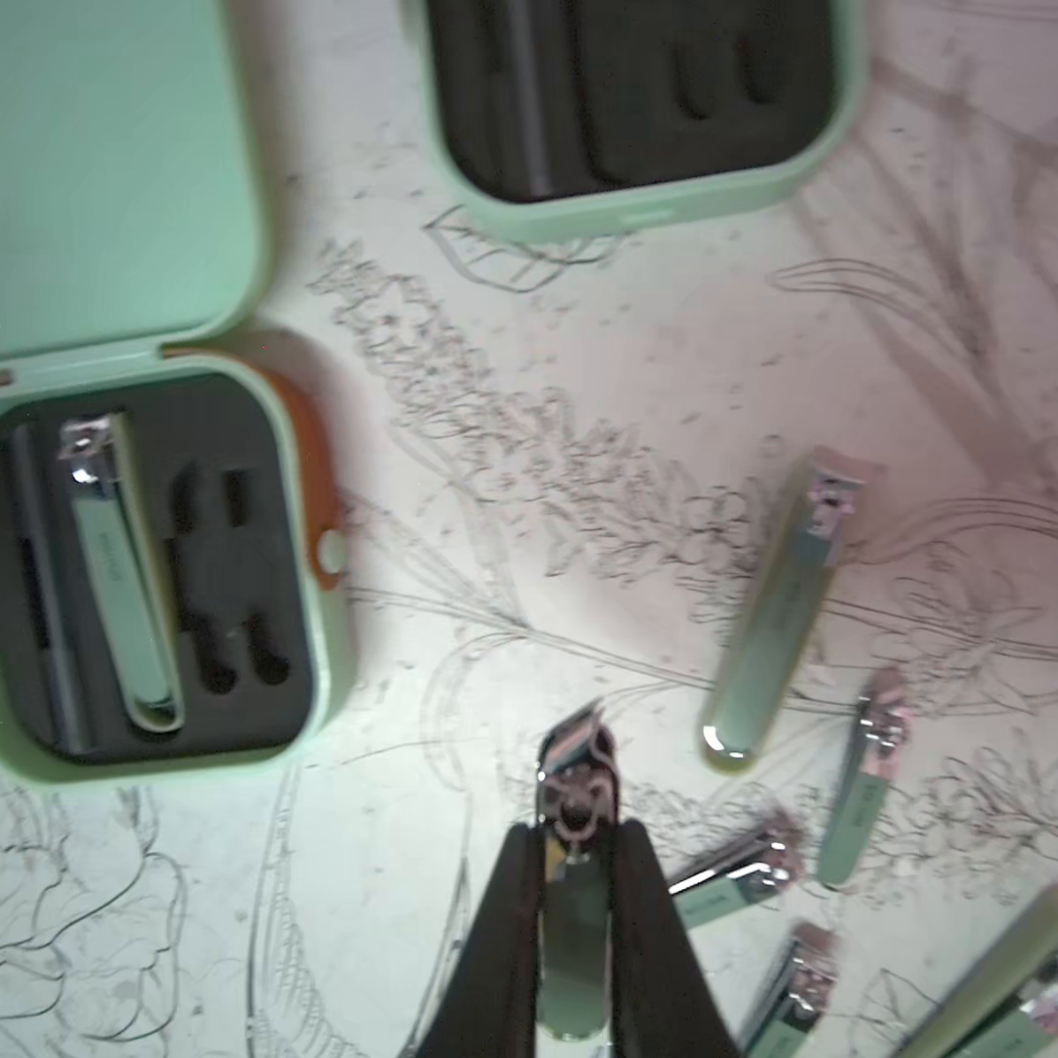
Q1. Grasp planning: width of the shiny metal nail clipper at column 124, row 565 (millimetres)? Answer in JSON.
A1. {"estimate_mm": 21}

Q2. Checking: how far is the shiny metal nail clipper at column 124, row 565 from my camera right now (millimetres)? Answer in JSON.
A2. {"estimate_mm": 167}

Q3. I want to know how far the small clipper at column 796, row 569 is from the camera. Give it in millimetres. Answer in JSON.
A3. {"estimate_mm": 157}

